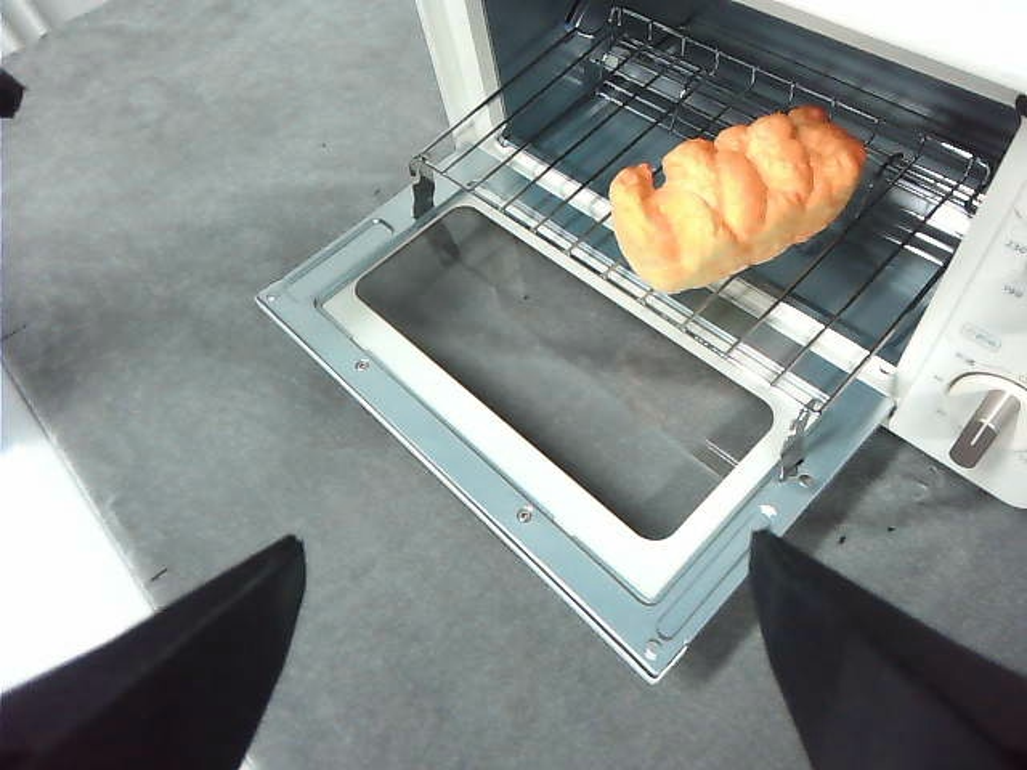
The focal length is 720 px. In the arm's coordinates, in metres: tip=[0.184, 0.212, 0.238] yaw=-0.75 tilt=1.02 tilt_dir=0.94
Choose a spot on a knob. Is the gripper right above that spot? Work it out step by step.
Knob: pixel (981, 429)
Where the gripper would land: (617, 769)
Gap right in the image ≈ 0.142 m
Gap up in the image ≈ 0.094 m
Image right, in the arm's axes = (cos(yaw), sin(yaw)) = (cos(-0.75), sin(-0.75)) = (0.732, -0.682)
Image up, in the arm's axes = (-sin(yaw), cos(yaw)) = (0.682, 0.732)
Move = gap right × image right + gap up × image up = 0.142 × (0.732, -0.682) + 0.094 × (0.682, 0.732) = (0.168, -0.028) m
Target = tip + move = (0.184, 0.212) + (0.168, -0.028) = (0.352, 0.184) m
Length of the move = √(0.168² + (-0.028)²) = 0.170 m
Lined up (within 0.02 m)? 0.170 ≥ 0.02, so no
